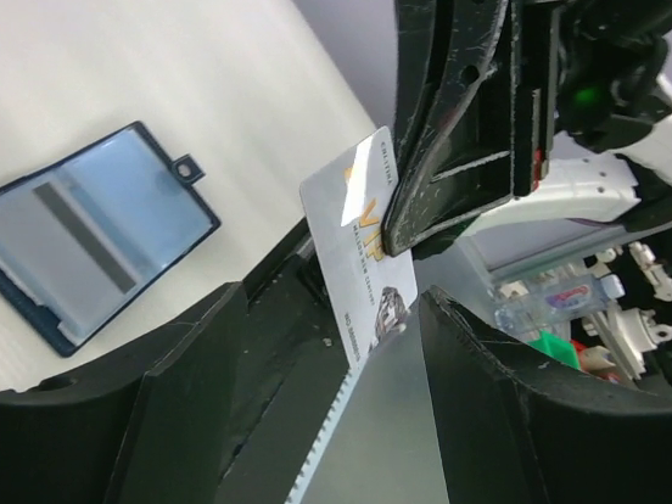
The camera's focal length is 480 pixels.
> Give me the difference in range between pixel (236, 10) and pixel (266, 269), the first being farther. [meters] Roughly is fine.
0.12
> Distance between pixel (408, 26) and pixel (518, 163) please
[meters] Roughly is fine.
0.08
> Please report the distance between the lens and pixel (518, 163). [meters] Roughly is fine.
0.22
